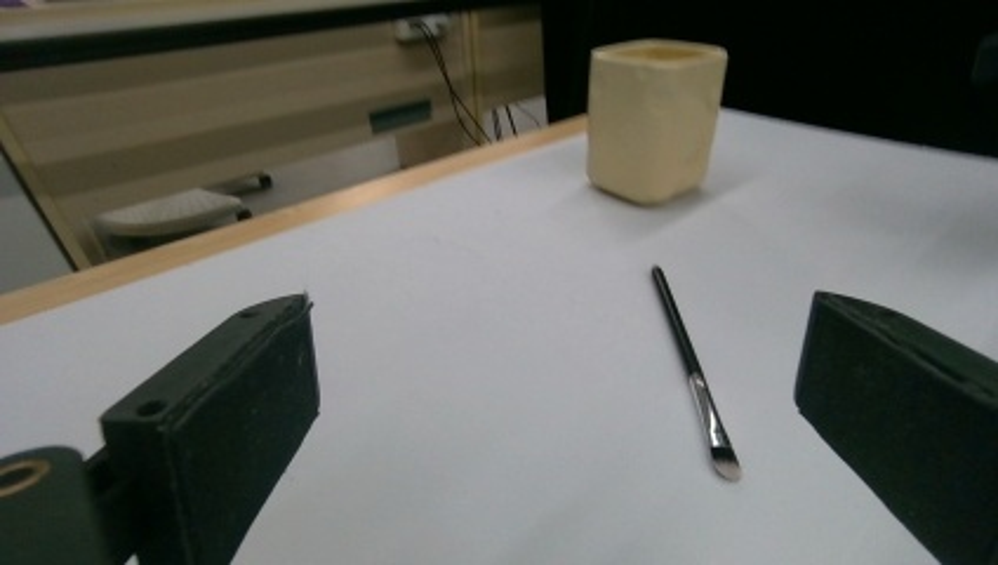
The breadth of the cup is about 96 mm.
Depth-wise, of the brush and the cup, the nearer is the brush.
